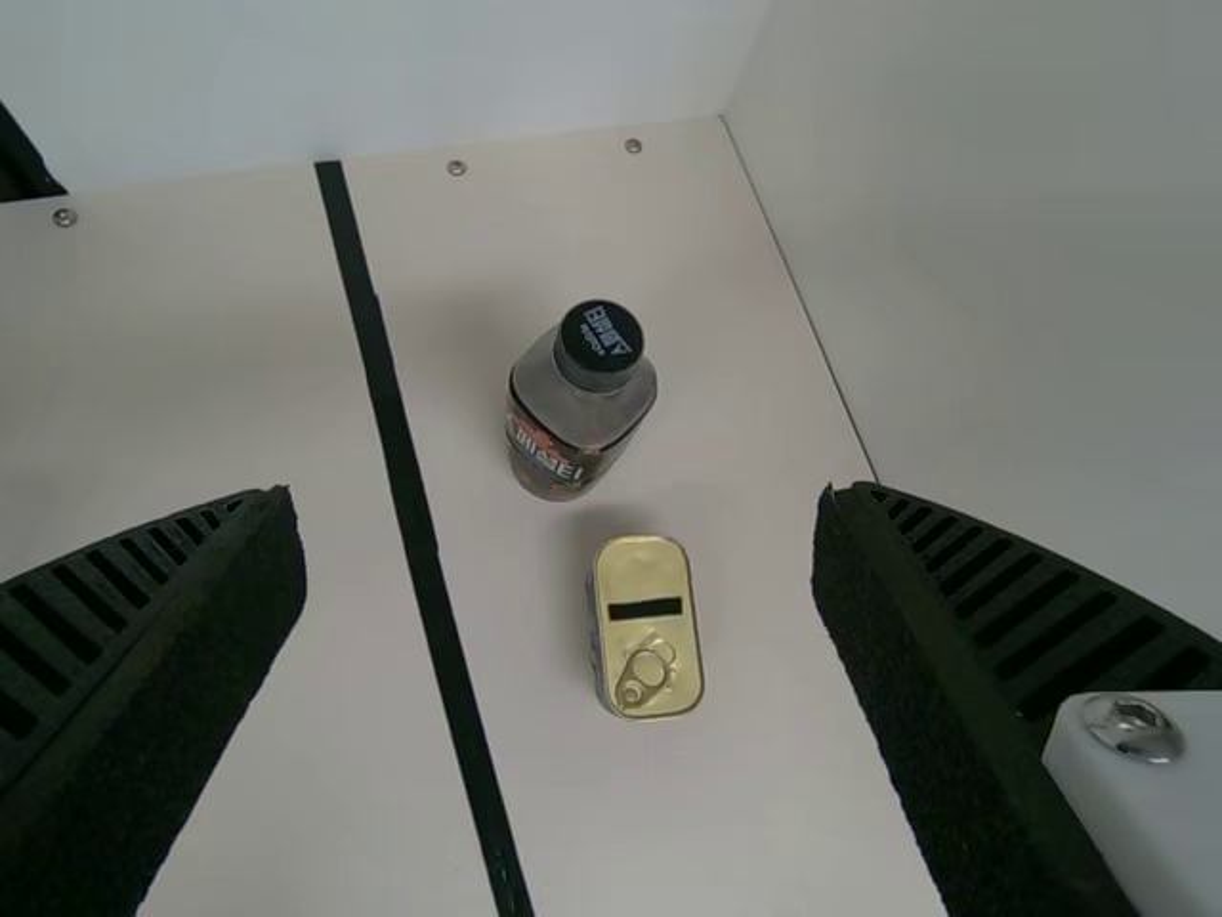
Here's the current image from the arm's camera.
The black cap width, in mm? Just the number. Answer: 38
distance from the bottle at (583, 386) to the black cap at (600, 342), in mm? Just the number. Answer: 22
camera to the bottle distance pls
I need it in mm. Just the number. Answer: 345
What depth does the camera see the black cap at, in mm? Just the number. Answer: 337
